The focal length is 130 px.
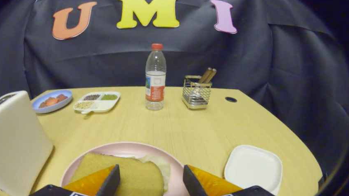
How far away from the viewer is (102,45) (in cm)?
62.3

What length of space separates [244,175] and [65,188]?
28.6 cm

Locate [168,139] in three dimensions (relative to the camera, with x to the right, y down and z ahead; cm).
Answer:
(-1.3, 11.4, 30.7)

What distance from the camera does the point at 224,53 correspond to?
777 millimetres

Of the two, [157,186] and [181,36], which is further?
[181,36]

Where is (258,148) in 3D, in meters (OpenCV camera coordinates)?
(0.216, 0.134, 0.258)

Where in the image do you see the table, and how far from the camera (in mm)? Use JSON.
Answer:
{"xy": [179, 127], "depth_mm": 359}

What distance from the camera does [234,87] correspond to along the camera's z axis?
0.873 meters

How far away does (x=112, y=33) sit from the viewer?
2.007 feet

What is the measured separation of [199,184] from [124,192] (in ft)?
0.322

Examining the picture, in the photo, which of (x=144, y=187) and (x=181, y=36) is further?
(x=181, y=36)

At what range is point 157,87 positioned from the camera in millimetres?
402

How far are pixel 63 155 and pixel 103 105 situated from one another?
25.0cm

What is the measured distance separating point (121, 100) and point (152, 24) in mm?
532

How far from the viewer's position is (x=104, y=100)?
43.3 cm

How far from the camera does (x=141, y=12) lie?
597 millimetres

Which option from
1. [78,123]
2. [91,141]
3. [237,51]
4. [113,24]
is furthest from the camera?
[237,51]

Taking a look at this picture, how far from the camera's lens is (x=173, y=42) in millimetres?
710
